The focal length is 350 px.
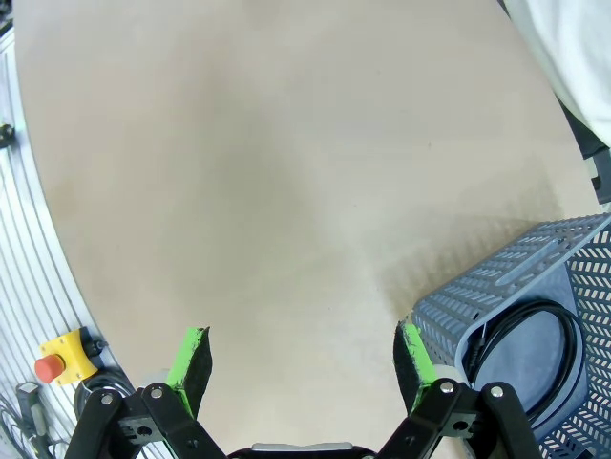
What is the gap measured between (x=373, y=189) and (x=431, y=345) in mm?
152

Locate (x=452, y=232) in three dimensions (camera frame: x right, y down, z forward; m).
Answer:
(0.146, -0.004, 0.322)

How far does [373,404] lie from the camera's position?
327 mm

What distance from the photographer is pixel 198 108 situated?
31.3 cm

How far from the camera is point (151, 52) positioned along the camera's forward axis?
12.20 inches

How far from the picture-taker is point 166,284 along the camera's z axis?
31.7cm

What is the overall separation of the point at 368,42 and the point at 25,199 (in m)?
0.582

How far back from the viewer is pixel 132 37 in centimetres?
30.9

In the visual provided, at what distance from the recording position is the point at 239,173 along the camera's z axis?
12.43 inches

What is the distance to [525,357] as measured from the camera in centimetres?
32.5

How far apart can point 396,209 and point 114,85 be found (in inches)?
12.82

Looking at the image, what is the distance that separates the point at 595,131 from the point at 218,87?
43.8 centimetres

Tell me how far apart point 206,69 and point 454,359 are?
336mm

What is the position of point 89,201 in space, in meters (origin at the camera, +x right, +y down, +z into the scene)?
(-0.227, -0.037, 0.313)

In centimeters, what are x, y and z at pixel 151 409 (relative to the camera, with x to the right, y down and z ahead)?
(-4.3, 4.8, 8.0)

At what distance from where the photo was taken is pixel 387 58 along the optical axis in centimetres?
31.5

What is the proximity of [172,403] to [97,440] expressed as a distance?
2.5cm

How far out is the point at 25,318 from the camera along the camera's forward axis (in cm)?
45.7
